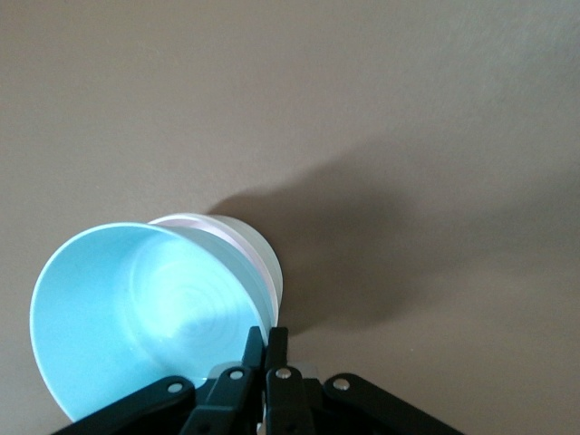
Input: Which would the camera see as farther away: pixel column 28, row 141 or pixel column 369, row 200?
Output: pixel column 28, row 141
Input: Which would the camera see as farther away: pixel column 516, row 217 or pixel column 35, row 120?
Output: pixel column 35, row 120
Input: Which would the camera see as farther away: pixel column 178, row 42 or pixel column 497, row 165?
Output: pixel column 178, row 42
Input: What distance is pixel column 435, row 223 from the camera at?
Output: 0.233 metres
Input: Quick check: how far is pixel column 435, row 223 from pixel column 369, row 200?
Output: 0.046 metres
